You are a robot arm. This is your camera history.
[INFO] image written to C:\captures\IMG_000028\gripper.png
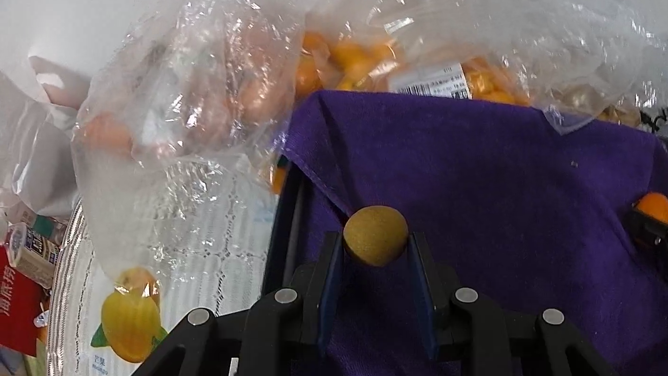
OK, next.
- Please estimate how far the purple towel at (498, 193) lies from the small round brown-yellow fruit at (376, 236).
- The distance is about 0.105 m.
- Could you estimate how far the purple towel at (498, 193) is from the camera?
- The depth is 0.178 m.
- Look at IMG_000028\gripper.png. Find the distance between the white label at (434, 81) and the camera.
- Somewhere near 0.199 m.
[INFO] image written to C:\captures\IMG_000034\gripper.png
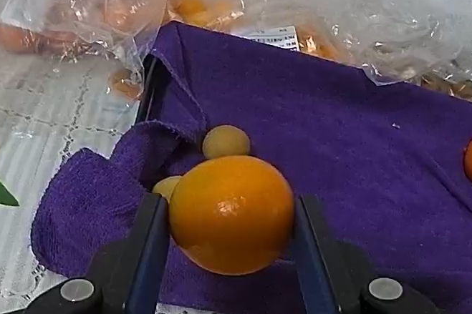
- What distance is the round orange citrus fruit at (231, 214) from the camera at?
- It's roughly 0.110 m from the lens.
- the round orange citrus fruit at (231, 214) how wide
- Best guess: 0.034 m.
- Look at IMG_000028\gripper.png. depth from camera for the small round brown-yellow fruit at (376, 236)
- That's 0.110 m.
